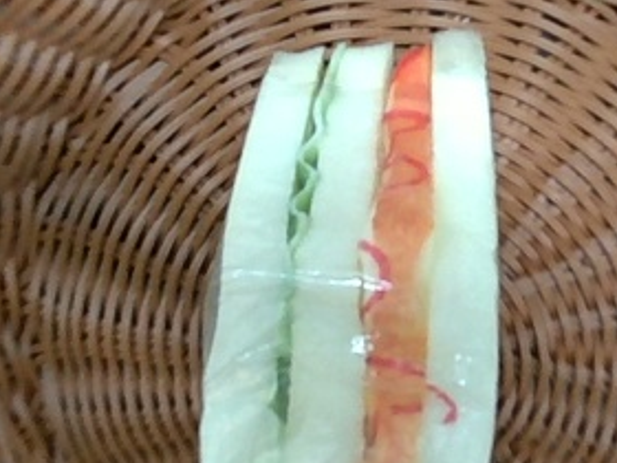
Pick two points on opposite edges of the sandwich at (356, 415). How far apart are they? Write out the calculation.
Real span ≈ 5.0 cm
Edges: (202, 410), (495, 421)
Apparent span = sqrt((495 - 202)^2 + (421 - 410)^2) = 293 px
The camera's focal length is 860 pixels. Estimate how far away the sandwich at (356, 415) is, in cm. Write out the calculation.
Distance from the camera = focal length * real span / apparent span = 860 * 5.0 / 293 = 14.7 cm
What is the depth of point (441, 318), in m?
0.152
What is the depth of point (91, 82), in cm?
23.1
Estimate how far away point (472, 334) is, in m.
0.152
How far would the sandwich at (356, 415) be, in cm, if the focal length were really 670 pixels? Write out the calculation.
Distance from the camera = focal length * real span / apparent span = 670 * 5.0 / 293 = 11.4 cm
